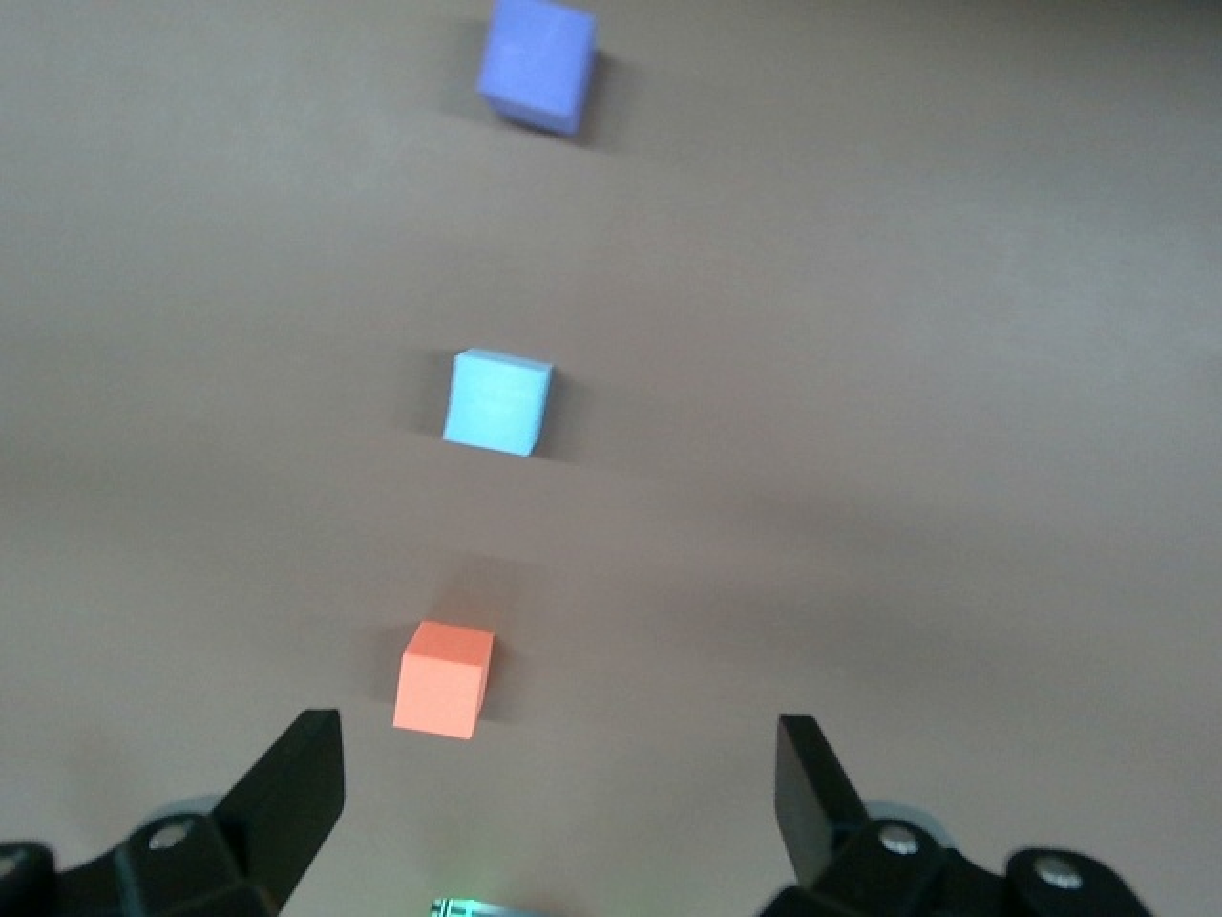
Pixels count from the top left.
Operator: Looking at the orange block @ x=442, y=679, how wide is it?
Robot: approximately 6.6 centimetres
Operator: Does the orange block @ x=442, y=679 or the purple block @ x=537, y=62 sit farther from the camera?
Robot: the orange block
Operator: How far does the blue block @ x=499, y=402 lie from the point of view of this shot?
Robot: approximately 50.5 centimetres
